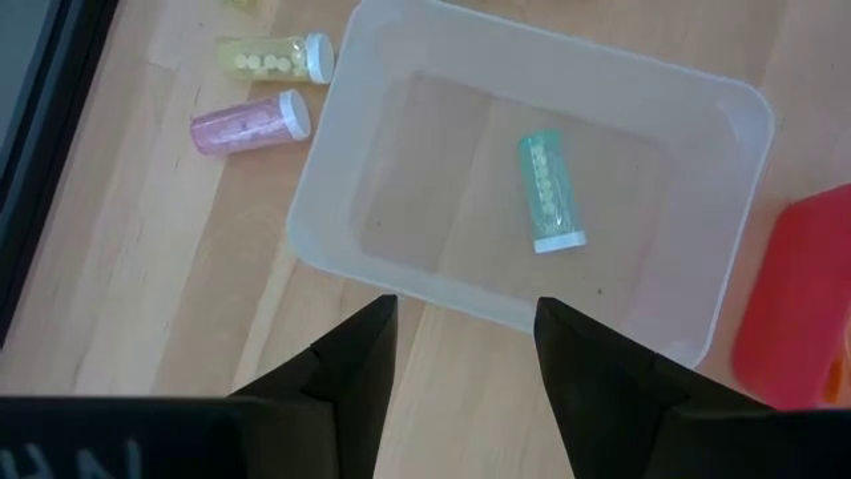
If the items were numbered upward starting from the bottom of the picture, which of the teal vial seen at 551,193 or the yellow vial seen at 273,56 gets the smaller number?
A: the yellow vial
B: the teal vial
B

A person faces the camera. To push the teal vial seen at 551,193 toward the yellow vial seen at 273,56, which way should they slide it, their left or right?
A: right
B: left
A

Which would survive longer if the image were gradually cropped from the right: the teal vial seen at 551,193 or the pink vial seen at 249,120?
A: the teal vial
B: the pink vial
B

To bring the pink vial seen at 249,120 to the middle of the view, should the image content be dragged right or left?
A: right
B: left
A

